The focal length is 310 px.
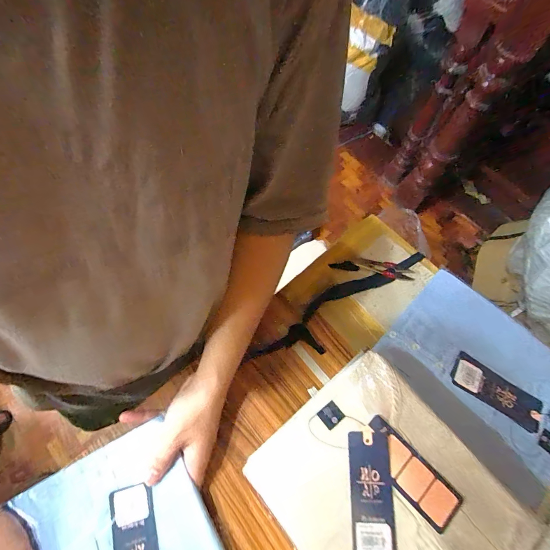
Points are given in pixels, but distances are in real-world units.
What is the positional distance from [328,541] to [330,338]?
23.3 cm

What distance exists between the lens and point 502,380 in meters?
0.42

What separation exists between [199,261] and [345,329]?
280 mm

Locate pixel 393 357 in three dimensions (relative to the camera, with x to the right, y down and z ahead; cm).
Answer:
(16.3, 11.3, 42.7)

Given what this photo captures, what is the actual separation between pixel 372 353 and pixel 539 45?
881 mm

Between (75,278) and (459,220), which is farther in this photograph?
(459,220)

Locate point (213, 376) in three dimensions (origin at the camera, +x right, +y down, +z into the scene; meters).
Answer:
(-0.072, 0.118, 0.362)

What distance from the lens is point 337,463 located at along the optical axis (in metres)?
0.35

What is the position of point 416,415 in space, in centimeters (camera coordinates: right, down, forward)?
(16.4, 16.4, 36.1)

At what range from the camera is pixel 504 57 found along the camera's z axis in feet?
2.81

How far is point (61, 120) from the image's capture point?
148 mm

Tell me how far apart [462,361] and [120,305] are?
1.411 feet

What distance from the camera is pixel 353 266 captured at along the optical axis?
1.674ft

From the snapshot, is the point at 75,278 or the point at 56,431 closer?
the point at 75,278

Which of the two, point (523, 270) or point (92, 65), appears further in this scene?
point (523, 270)

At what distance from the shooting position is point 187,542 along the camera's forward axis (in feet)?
1.11

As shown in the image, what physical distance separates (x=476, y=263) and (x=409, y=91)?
82.4cm

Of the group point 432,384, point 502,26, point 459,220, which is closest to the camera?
point 432,384

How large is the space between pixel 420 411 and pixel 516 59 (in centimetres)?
97.7

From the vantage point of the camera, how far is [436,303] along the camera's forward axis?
0.47 m

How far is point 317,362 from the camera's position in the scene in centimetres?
45.0

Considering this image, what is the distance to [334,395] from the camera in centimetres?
38.0

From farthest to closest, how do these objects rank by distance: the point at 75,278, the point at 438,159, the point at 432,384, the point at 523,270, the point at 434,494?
1. the point at 438,159
2. the point at 523,270
3. the point at 432,384
4. the point at 434,494
5. the point at 75,278
